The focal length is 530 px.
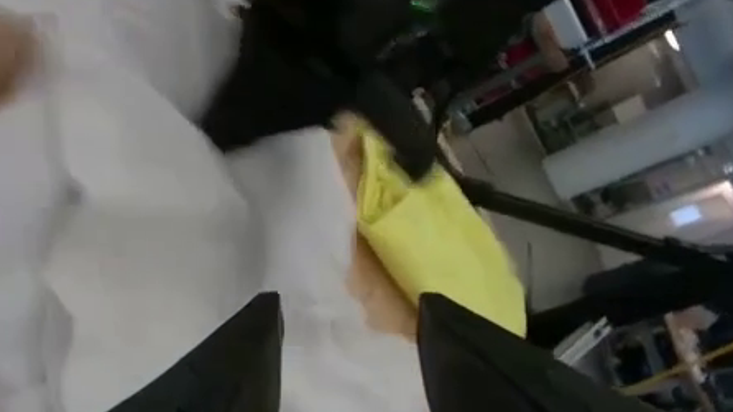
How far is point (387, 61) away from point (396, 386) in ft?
0.818

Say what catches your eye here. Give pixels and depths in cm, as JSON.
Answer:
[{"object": "cloth", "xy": [142, 238], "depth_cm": 23.4}]

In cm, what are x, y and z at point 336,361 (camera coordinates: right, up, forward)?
(-2.0, -10.1, 33.9)

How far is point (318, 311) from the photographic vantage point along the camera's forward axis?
334 millimetres

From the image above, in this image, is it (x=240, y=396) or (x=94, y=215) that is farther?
(x=94, y=215)

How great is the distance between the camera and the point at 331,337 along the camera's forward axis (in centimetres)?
34.2

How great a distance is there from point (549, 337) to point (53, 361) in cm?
60.5

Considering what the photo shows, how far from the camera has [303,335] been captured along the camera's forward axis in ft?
1.046

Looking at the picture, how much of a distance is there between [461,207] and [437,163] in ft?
1.076

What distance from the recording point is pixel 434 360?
94mm

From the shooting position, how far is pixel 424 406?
41.7cm

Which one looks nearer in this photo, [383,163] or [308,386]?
[308,386]

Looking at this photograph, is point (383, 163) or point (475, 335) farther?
point (383, 163)

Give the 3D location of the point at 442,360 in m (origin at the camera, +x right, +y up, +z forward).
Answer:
(0.013, -0.026, 0.091)

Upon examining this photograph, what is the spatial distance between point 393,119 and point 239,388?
0.557 feet

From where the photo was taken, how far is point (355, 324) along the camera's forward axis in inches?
14.87

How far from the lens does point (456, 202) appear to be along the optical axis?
0.560 metres

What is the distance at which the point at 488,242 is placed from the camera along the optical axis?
1.934 ft
